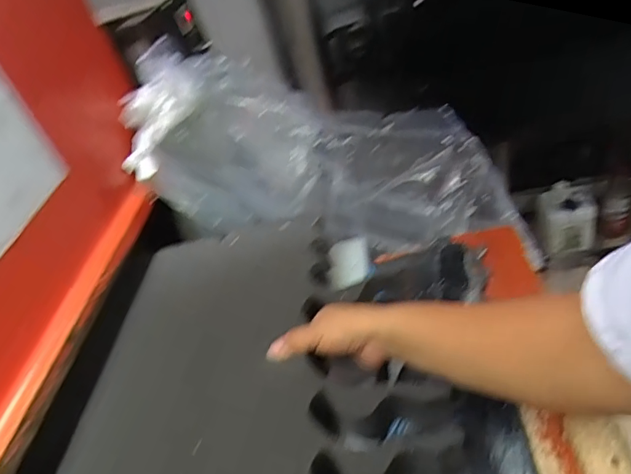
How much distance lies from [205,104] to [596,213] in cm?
177.9

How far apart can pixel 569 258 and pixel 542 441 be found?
1.638 meters

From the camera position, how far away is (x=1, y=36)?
664 millimetres

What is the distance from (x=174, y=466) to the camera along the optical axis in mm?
460

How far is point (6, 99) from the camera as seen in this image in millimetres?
498

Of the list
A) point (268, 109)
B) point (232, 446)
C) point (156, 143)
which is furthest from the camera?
point (268, 109)

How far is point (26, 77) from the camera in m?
0.694

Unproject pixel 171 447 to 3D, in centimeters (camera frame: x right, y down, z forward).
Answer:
(-13.8, 20.2, 46.9)

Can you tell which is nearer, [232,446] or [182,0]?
[232,446]

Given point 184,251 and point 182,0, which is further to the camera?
point 182,0

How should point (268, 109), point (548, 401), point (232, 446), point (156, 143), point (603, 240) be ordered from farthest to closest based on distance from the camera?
point (603, 240)
point (268, 109)
point (156, 143)
point (232, 446)
point (548, 401)

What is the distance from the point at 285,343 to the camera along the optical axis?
51.4 centimetres

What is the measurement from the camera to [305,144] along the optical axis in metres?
0.795

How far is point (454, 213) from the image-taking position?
2.649 ft

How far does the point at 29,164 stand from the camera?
52.1 cm

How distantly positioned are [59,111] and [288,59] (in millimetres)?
830

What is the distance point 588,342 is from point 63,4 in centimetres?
73.0

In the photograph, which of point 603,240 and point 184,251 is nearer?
point 184,251

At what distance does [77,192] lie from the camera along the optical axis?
726 mm

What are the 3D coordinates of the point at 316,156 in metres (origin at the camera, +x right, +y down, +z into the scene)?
(0.002, -0.134, 0.811)

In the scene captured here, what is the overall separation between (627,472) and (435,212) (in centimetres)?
45.7

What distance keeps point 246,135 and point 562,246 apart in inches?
63.76

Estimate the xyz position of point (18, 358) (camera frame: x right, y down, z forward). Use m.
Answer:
(-0.293, 0.120, 0.482)
